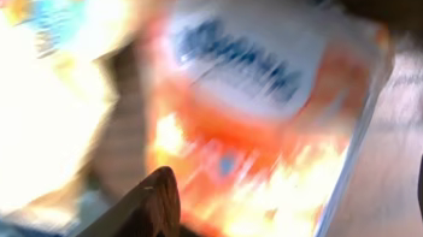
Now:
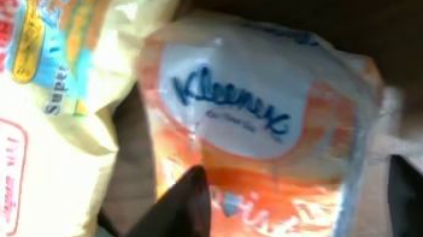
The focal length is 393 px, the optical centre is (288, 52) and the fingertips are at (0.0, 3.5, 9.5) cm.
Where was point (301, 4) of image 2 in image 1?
out of view
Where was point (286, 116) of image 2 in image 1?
[302, 73]
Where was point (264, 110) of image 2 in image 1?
[280, 65]
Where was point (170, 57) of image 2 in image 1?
[180, 8]
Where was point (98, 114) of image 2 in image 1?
[95, 62]
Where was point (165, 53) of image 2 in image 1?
[176, 4]
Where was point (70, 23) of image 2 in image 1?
out of view
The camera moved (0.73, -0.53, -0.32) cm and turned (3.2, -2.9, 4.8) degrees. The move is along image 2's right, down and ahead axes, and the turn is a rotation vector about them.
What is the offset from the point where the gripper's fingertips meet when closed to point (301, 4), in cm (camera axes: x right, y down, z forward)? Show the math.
Match in image 1: out of view, so can't triangulate
Estimated depth ≈ 10.2 cm
Right of the camera = (x - centre x) * depth / focal length = (301 - 288) * 10.2 / 393 = 0.3 cm
Down from the camera = (y - centre y) * depth / focal length = (4 - 52) * 10.2 / 393 = -1.2 cm
Offset = (right, down, depth) - fingertips = (0.3, -1.2, 10.2) - (0.0, 3.5, 9.5) = (0.3, -4.7, 0.7) cm
Between the fingers? no
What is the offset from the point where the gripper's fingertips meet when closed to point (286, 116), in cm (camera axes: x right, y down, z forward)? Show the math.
Match in image 1: (302, 73)
Lens distortion: small
Corrected for the turn = (302, 73) rotated by (-3.2, 2.9, -4.8) degrees = (325, 93)
Shift in x = 325 - 286 = 39 px
Pixels from centre = 325 - 288 = 37 px
Depth = (focal length * move right - pixels from centre * move ahead) / shift = (393 * 0.73 - 37 * (-0.32)) / 39 = (286.89 - (-11.84)) / 39 = 298.73 / 39 = 7.7 cm
Right of the camera = (x - centre x) * depth / focal length = (286 - 288) * 7.7 / 393 = 0.0 cm
Down from the camera = (y - centre y) * depth / focal length = (116 - 52) * 7.7 / 393 = 1.3 cm
Offset = (right, down, depth) - fingertips = (0.0, 1.3, 7.7) - (0.0, 3.5, 9.5) = (0.0, -2.2, -1.8) cm
Between the fingers? no
